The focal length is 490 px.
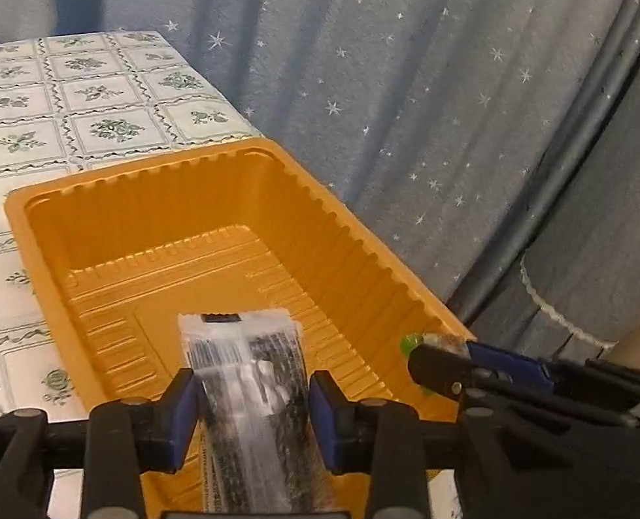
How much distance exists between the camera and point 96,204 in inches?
11.92

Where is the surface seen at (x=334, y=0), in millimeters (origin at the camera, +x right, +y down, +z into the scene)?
(35, -439, 751)

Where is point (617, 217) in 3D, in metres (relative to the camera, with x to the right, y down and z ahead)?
(0.669, -0.092, 0.943)

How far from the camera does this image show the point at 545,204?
1.140m

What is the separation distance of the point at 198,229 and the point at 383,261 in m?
0.148

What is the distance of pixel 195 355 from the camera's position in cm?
14.2

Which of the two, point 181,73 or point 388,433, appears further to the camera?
point 181,73

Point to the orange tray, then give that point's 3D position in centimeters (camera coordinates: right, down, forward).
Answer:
[113, 189], at (-13.8, -4.8, 30.6)

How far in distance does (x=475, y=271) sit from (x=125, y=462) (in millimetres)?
1374

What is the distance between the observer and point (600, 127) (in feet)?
3.282

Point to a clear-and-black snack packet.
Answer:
(250, 392)

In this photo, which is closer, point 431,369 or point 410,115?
point 431,369

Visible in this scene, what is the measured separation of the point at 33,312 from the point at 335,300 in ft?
0.682

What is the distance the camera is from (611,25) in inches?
34.15

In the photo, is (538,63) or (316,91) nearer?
(316,91)

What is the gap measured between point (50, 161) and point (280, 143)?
0.608m

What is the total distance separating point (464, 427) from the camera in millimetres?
94

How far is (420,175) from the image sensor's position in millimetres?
1200

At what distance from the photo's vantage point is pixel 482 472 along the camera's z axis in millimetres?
75
